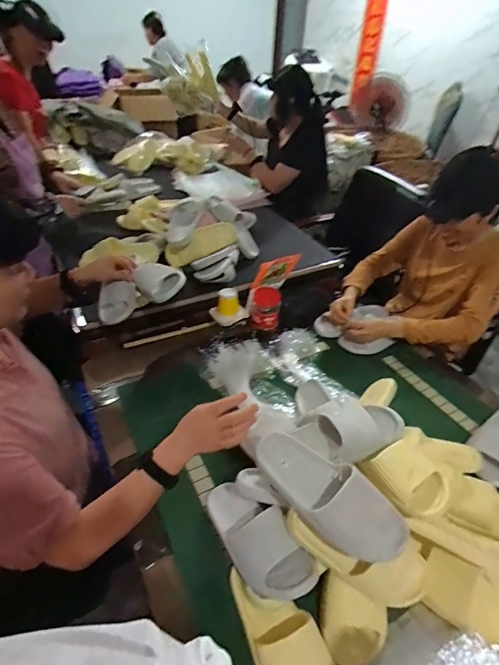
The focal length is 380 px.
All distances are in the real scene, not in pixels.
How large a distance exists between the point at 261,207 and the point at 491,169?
933 mm

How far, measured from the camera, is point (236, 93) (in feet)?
8.120

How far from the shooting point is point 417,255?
1.228m

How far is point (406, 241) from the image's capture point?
1.237 metres

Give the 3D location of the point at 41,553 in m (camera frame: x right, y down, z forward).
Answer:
(-0.306, 0.325, 0.561)

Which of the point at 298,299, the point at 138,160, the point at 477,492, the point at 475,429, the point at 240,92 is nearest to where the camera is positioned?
the point at 477,492

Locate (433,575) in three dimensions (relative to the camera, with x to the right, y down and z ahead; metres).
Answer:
(0.291, 0.386, 0.604)

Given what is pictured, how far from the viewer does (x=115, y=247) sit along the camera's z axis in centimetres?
114.6

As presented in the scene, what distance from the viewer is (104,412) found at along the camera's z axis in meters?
0.949

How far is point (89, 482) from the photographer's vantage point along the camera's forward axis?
2.684 ft

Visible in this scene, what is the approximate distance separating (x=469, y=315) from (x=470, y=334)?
0.059 meters

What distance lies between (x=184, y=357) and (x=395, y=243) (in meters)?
0.774

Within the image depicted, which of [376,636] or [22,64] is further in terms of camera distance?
[22,64]

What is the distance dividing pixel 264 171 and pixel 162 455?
1491mm

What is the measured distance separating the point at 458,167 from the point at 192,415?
2.974 ft

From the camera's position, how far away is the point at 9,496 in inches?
21.16

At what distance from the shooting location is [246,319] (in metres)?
1.169

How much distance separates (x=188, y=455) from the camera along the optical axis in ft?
2.082

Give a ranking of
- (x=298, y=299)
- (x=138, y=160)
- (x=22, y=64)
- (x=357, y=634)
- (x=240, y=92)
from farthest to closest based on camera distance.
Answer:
(x=240, y=92), (x=138, y=160), (x=22, y=64), (x=298, y=299), (x=357, y=634)

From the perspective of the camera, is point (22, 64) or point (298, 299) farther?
point (22, 64)

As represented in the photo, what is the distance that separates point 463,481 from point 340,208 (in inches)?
57.28

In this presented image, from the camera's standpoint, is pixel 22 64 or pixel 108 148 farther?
pixel 108 148

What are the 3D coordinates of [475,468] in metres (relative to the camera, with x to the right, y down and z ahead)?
(0.459, 0.277, 0.777)
